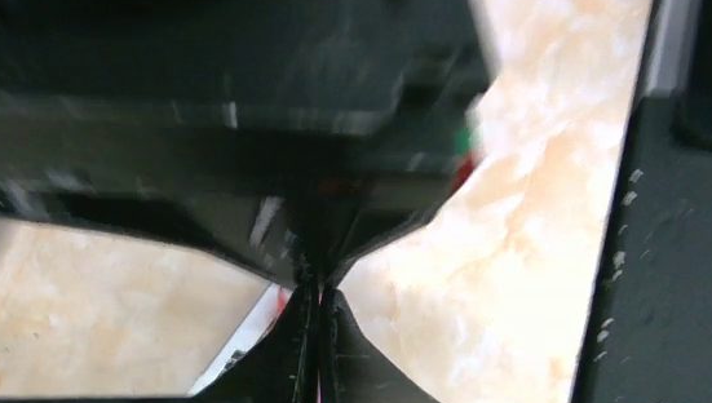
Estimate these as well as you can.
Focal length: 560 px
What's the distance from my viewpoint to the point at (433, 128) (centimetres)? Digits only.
6.2
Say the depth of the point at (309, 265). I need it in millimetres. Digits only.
133
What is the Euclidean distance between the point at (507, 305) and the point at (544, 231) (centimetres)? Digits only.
3.3
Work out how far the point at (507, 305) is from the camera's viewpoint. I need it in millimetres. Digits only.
207
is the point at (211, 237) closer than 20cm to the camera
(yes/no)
Yes
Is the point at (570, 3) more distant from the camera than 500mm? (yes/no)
No
